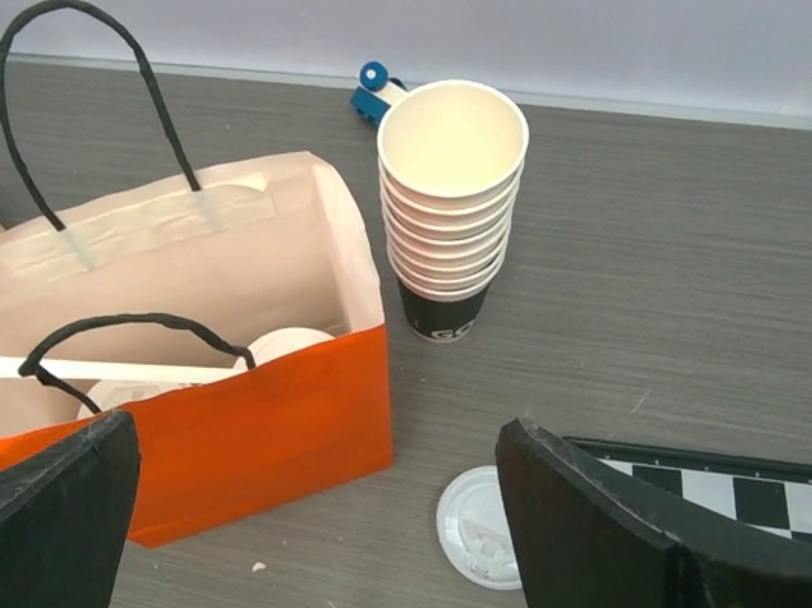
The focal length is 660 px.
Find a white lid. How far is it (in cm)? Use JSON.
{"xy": [473, 534], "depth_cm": 49.9}
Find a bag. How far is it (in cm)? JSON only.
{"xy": [227, 247], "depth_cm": 39.9}
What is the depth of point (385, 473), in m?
0.536
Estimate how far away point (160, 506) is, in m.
0.435
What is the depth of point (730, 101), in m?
0.661
